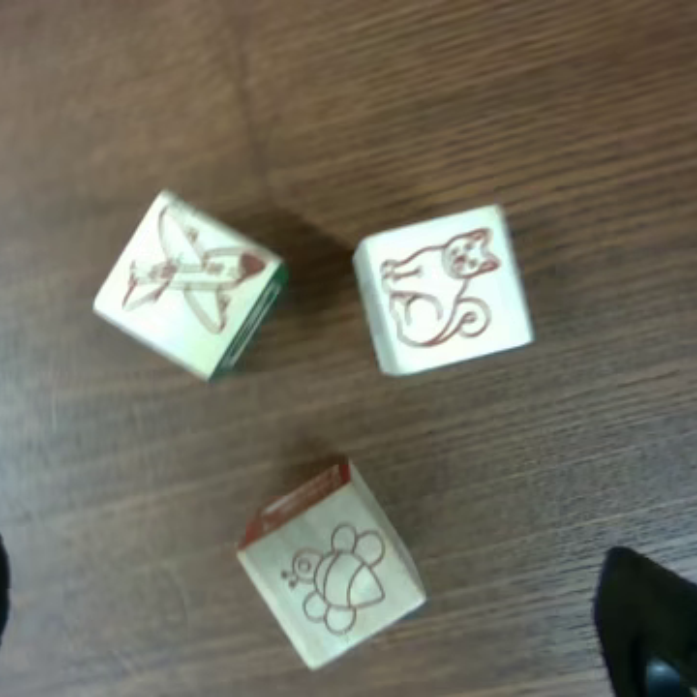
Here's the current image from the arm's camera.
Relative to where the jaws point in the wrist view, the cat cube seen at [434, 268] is 3.1 cm up.
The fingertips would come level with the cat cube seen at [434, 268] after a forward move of 5.5 cm.
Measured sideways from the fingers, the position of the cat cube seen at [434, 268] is 2.8 cm right.
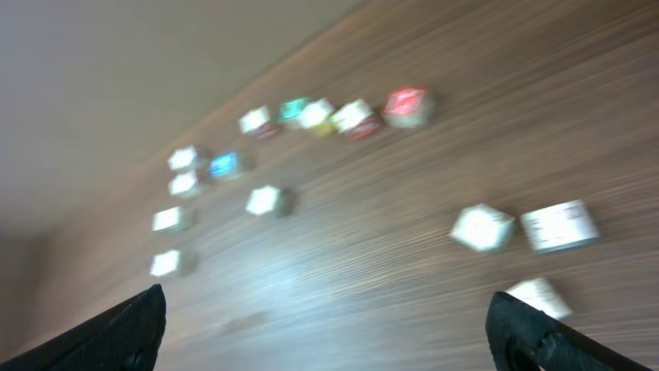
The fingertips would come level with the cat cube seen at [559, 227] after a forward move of 14.9 cm.
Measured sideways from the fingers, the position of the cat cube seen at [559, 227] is 18.0 cm right.
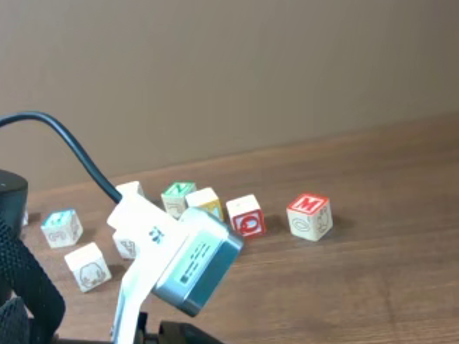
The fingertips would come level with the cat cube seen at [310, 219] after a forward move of 28.9 cm.
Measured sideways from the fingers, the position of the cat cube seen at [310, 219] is 5.6 cm right.
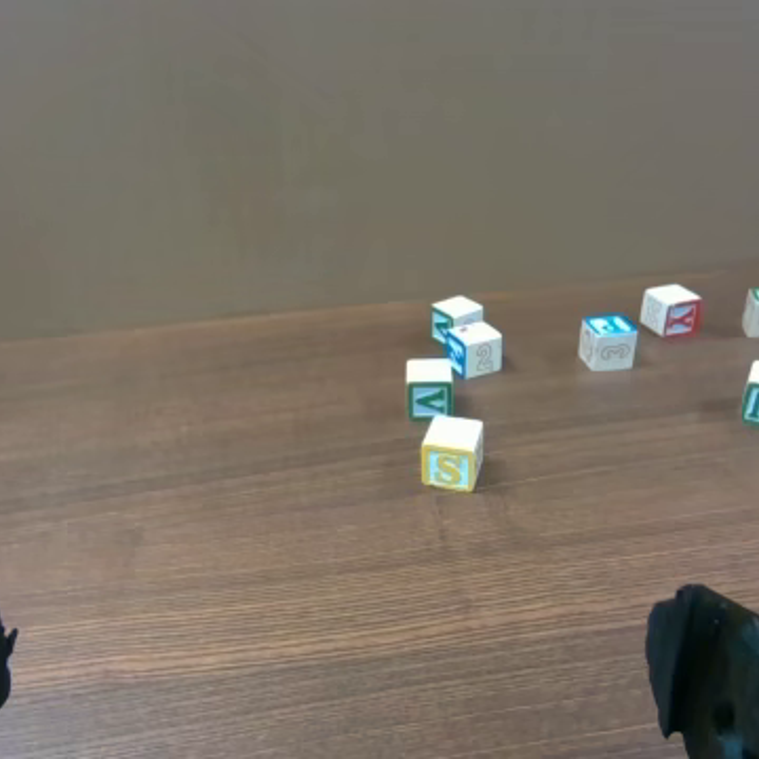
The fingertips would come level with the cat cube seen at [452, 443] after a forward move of 25.5 cm.
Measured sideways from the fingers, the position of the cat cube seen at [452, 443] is 6.2 cm right.
